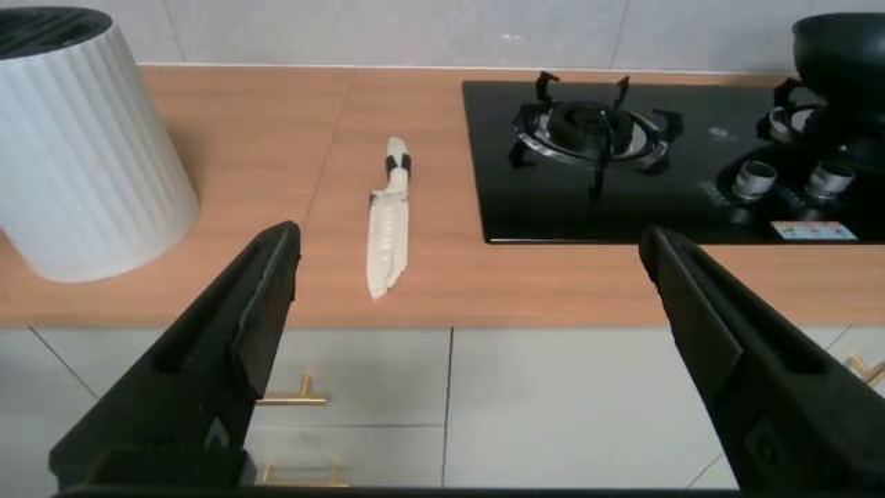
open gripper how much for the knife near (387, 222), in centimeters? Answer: 4.0cm
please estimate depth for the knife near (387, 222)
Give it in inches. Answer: 17.7in
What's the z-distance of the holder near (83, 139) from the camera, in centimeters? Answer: 34.5cm
